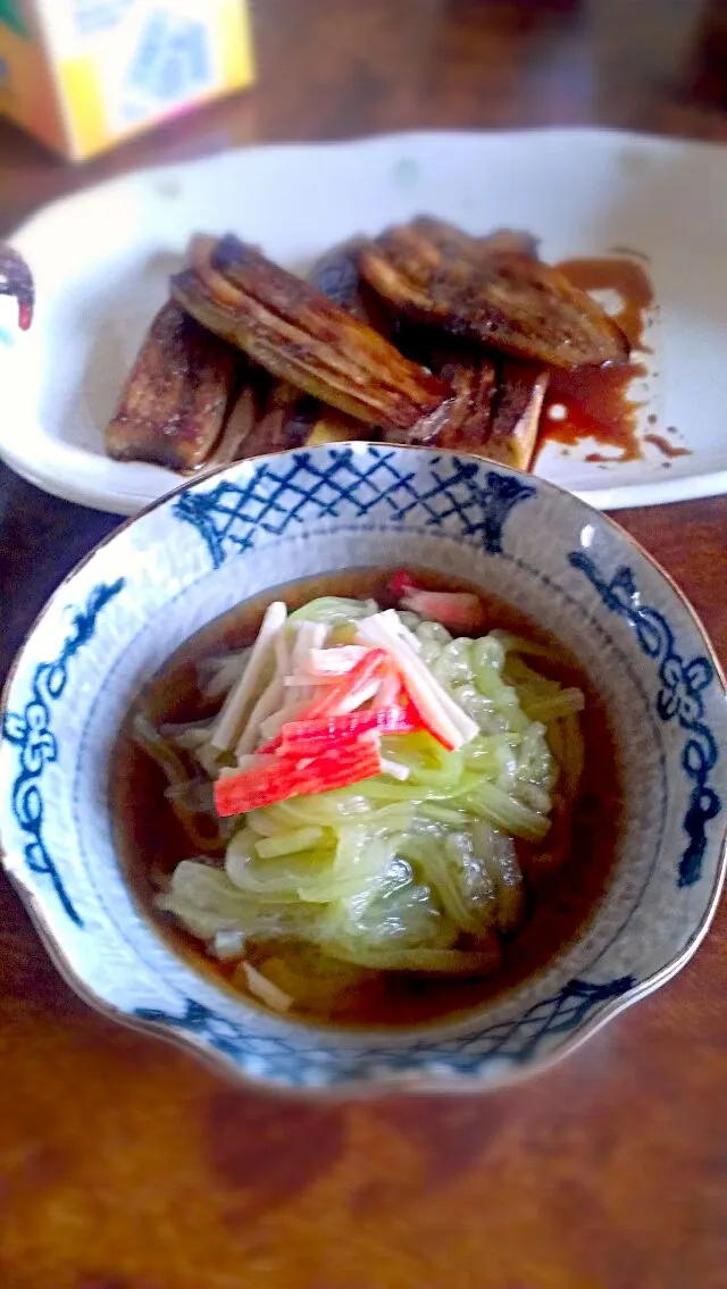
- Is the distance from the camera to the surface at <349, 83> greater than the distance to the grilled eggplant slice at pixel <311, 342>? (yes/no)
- yes
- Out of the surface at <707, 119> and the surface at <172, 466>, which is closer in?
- the surface at <172, 466>
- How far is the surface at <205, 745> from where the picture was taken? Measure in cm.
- 23.8 centimeters
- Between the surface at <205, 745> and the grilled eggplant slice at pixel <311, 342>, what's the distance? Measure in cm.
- 11.9 centimeters
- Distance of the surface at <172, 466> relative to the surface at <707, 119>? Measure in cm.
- 23.3 centimeters
